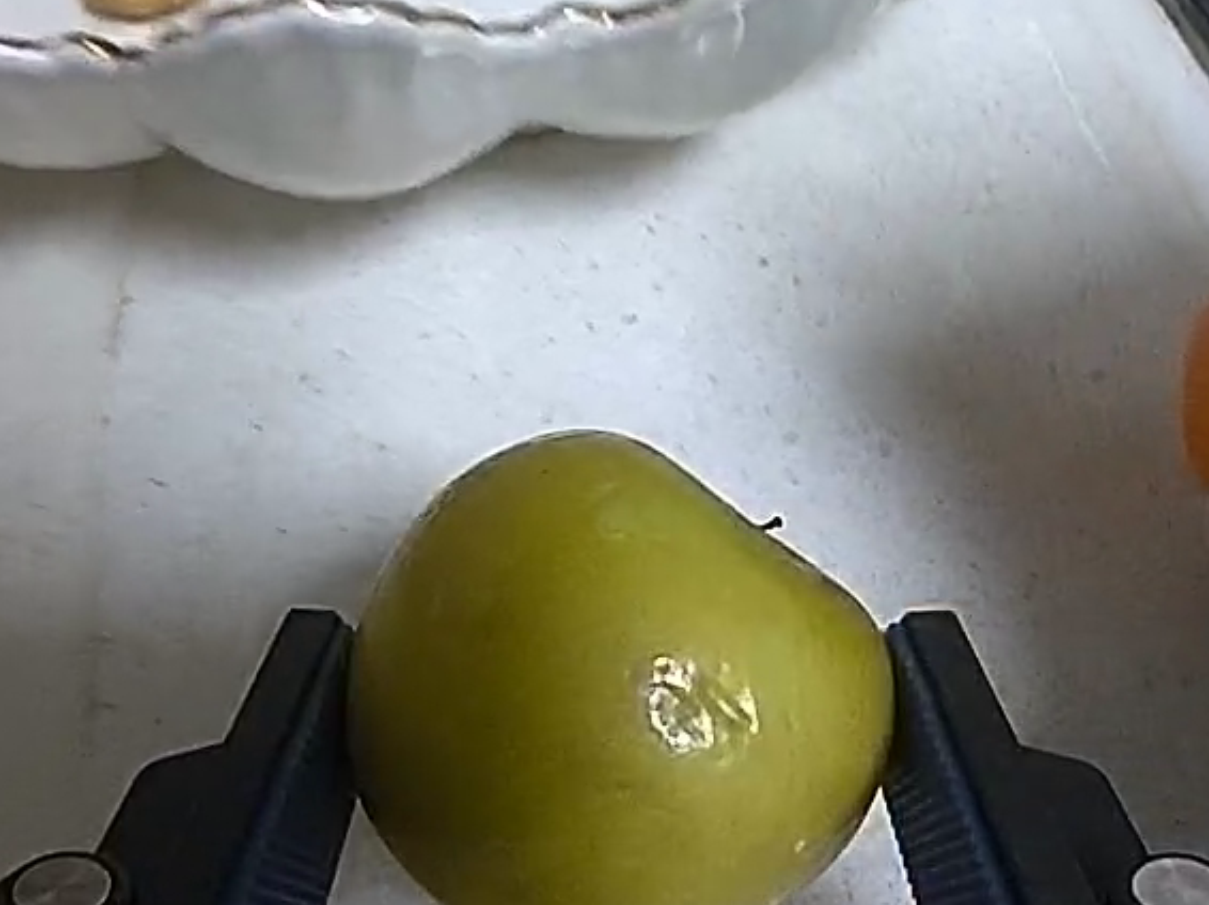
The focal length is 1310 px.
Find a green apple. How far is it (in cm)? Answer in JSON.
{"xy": [614, 720], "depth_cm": 9.1}
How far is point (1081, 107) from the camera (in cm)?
23.6
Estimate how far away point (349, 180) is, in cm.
17.6
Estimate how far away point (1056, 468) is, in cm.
18.6
